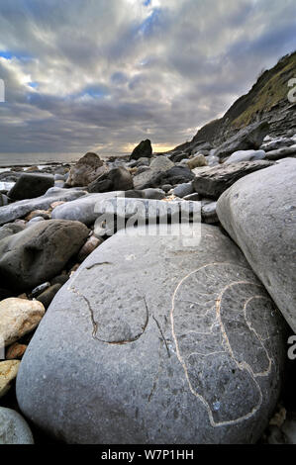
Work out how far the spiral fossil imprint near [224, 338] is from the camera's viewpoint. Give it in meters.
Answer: 0.711 meters.
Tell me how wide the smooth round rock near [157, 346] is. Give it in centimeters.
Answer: 80.7 centimeters.
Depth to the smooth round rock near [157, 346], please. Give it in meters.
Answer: 0.706 meters.
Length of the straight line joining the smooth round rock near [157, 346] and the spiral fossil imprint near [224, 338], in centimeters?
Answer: 19.8 centimeters.
